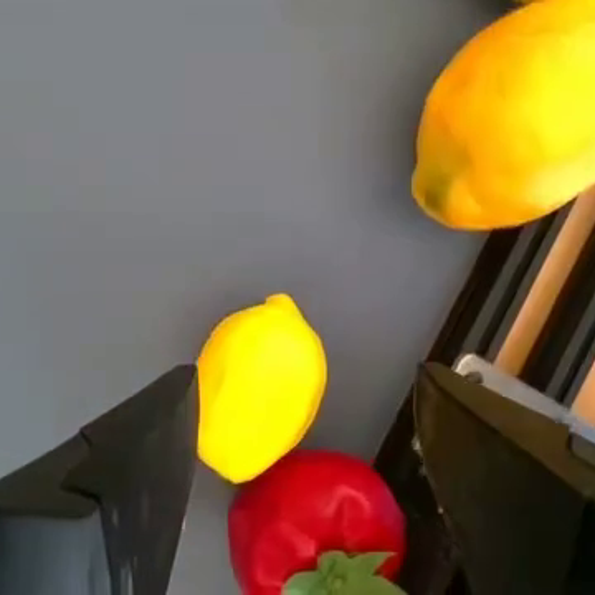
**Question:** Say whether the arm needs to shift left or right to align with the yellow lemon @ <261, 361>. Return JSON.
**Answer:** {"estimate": "left"}

